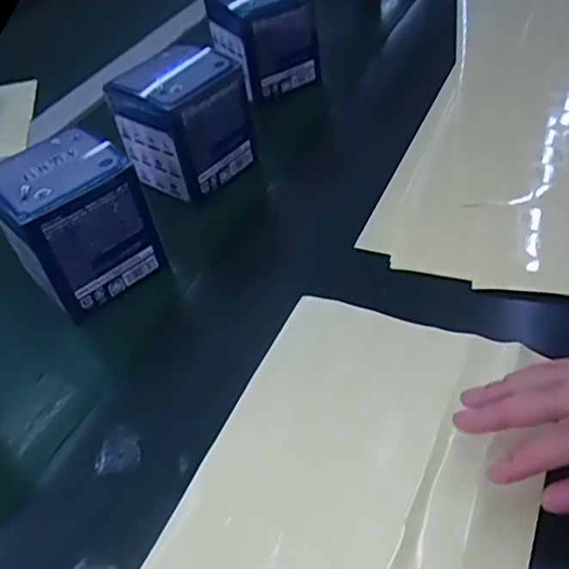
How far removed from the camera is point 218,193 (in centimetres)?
51.1

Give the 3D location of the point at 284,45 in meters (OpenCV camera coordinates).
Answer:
(0.000, -0.227, 0.575)

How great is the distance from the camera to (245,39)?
0.56 metres

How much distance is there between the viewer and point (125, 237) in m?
0.41

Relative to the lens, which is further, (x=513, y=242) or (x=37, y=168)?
(x=513, y=242)

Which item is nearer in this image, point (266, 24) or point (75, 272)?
point (75, 272)

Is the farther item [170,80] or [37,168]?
[170,80]

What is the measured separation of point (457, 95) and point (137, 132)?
29.2 centimetres

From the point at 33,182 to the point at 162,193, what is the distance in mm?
138

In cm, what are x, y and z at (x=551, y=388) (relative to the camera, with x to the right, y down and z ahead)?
(12.0, 4.7, 27.2)

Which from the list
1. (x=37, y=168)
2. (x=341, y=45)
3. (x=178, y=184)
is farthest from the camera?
(x=341, y=45)

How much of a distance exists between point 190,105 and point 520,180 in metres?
0.26

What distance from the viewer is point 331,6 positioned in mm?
785

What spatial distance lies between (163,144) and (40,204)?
0.13 m

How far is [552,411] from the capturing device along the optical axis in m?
0.26

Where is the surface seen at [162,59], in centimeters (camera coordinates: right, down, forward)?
(-9.7, -17.8, 47.9)

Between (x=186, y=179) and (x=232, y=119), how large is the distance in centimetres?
6.2

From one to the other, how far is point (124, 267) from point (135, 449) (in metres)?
0.14

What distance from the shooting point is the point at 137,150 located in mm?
497

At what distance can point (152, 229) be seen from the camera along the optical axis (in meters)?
0.42

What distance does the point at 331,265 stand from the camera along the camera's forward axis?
0.43m

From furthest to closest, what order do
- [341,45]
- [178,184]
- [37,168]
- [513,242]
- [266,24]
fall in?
[341,45], [266,24], [178,184], [513,242], [37,168]

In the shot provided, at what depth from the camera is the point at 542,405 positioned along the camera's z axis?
26.8 cm
